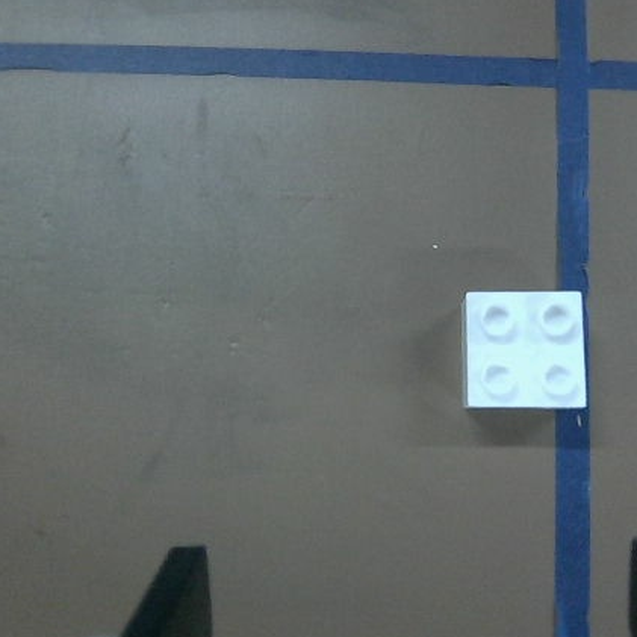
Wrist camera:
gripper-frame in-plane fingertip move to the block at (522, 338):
Right 0.032 meters, then up 0.047 meters.
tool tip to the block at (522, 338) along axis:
0.038 meters.
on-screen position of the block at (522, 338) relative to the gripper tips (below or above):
Above.
